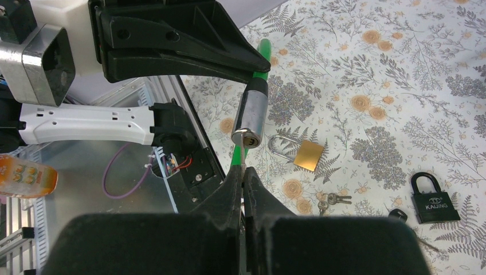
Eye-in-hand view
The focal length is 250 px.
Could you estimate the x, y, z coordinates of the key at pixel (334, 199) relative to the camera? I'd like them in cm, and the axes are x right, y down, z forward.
17.3, 11.4, 47.8

